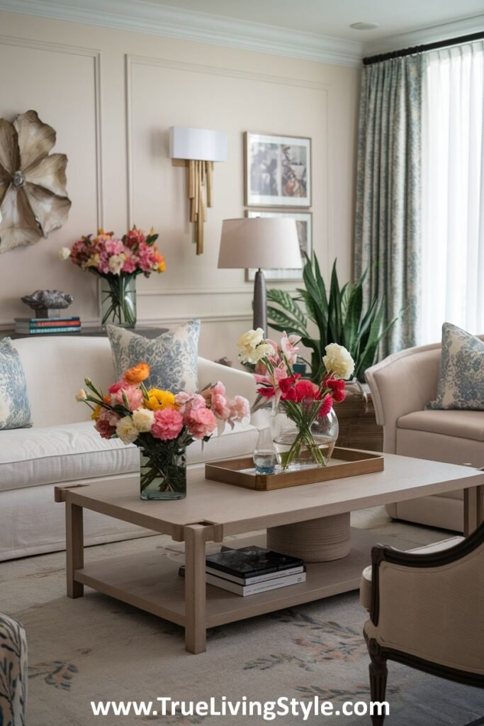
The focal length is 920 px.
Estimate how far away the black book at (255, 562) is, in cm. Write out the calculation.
Edges: (206, 568), (302, 560)
Real size ≈ 32.1 cm
Size in the image = √((302 - 206)² + (568 - 560)²) = 96 px
Distance from the camera = focal length × real size / size in the image = 920 × 32.1 / 96 = 307.6 cm
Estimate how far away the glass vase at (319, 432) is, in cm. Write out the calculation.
Edges: (272, 435), (338, 435)
Real size ≈ 23.3 cm
Size in the image = 338 - 272 = 66 px
Distance from the camera = focal length × real size / size in the image = 920 × 23.3 / 66 = 324.8 cm
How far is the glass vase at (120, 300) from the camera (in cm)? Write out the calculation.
Edges: (119, 278), (120, 325)
Real size ≈ 27.1 cm
Size in the image = √((120 - 119)² + (325 - 278)²) = 47 px
Distance from the camera = focal length × real size / size in the image = 920 × 27.1 / 47 = 530.5 cm
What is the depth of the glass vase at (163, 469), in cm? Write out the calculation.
Edges: (163, 445), (163, 500)
Real size ≈ 18.0 cm
Size in the image = 500 - 445 = 55 px
Distance from the camera = focal length × real size / size in the image = 920 × 18.0 / 55 = 301.1 cm
